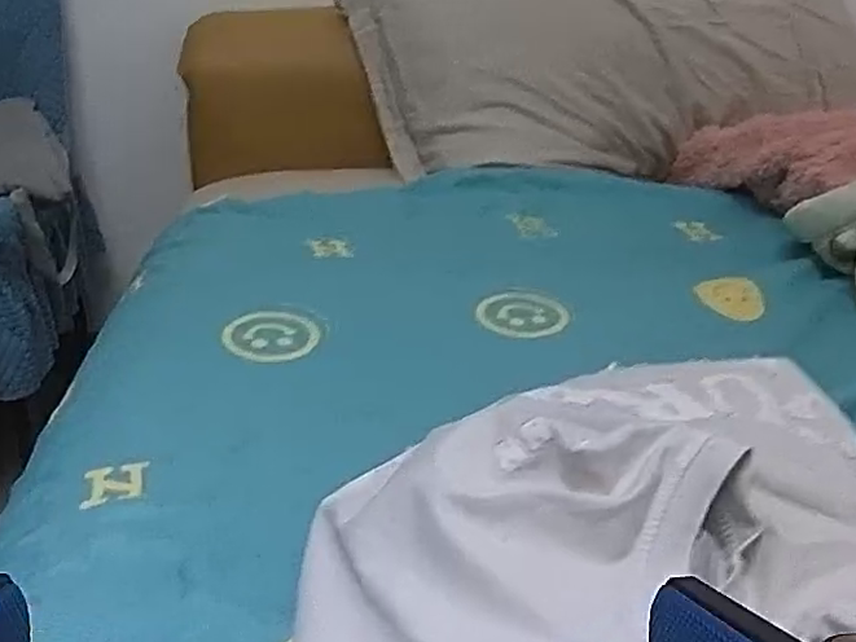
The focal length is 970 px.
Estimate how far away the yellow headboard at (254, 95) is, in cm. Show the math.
Actual size ≈ 24.4 cm
Opposite edges: (186, 103), (368, 83)
Size in the image = √((368 − 186)² + (103 − 83)²) = 183 px
Distance from the camera = focal length × actual size ÷ size in the image = 970 × 24.4 ÷ 183 = 129.3 cm
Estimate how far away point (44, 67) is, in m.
1.347
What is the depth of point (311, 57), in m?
1.207
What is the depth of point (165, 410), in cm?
67.8
